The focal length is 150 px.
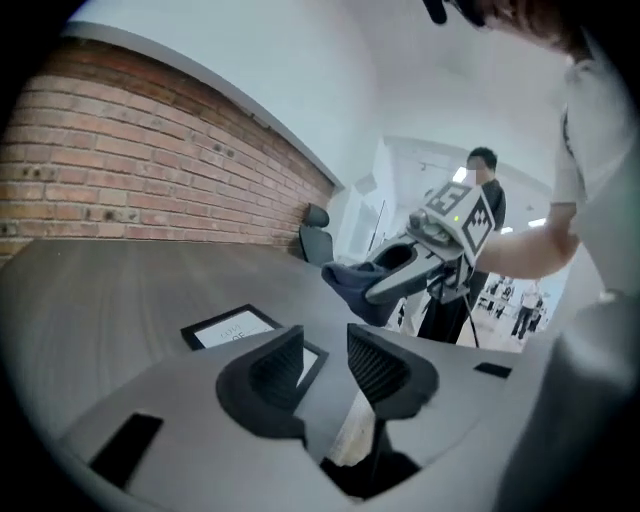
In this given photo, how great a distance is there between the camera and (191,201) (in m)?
0.514

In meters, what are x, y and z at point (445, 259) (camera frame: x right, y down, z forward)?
(0.137, 0.007, 0.142)

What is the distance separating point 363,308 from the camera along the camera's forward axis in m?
0.186

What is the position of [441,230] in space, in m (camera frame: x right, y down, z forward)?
(0.146, -0.028, 0.157)

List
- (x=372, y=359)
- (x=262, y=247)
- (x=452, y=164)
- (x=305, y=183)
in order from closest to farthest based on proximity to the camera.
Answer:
(x=372, y=359), (x=262, y=247), (x=305, y=183), (x=452, y=164)

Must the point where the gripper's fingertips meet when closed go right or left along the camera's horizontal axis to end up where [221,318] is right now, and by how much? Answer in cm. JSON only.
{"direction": "left", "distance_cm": 20.0}

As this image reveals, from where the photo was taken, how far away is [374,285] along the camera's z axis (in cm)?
17.7

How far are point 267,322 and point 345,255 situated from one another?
1477 millimetres

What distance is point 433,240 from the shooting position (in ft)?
0.541

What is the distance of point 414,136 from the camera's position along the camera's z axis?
113.7 centimetres

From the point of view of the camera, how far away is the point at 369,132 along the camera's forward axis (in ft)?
4.343

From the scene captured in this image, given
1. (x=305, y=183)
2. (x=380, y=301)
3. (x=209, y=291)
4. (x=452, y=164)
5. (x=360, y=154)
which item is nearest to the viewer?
(x=380, y=301)

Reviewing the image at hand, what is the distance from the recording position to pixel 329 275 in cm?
19.6

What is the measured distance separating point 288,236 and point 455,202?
3.657 feet

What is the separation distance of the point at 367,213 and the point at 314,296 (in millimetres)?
2064

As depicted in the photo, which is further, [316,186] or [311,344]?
[316,186]

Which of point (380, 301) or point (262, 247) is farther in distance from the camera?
point (262, 247)

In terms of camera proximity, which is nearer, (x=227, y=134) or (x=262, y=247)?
(x=227, y=134)

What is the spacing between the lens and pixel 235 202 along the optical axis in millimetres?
706

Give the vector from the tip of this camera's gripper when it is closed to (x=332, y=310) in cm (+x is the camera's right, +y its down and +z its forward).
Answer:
(2.1, 11.3, 31.3)

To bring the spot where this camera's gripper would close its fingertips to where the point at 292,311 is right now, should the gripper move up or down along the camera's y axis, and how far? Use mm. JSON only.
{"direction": "down", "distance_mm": 92}

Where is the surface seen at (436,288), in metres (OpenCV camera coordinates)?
(0.164, 0.051, 0.185)

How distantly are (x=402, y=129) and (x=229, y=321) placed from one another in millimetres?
1975

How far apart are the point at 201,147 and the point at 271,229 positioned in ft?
2.053

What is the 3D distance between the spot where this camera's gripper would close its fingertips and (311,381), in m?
0.158

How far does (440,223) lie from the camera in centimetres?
15.3

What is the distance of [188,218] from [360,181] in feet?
4.783
